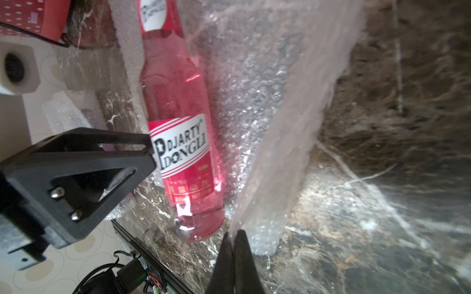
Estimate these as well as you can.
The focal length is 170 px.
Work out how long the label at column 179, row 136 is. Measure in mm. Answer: 65
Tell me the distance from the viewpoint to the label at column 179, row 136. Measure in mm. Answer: 128
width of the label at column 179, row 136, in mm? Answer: 44
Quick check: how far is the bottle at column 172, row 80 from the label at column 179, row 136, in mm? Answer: 39
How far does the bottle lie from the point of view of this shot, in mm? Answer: 122
